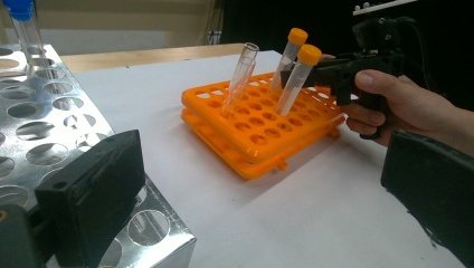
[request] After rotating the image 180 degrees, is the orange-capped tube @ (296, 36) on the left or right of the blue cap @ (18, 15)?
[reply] left
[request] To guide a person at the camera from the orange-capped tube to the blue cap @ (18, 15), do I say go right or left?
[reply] left
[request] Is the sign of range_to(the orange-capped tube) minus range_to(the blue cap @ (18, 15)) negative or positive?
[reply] positive
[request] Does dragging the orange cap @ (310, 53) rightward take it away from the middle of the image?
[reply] yes
